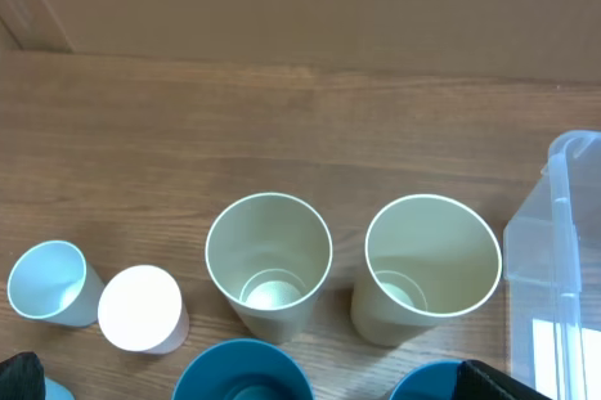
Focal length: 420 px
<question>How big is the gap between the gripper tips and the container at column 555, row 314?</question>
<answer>approx. 30.8 cm</answer>
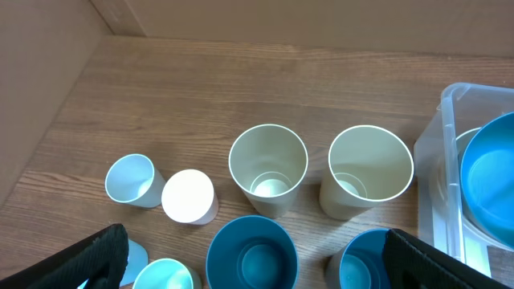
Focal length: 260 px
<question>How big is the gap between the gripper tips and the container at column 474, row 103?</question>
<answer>approx. 41.5 cm</answer>
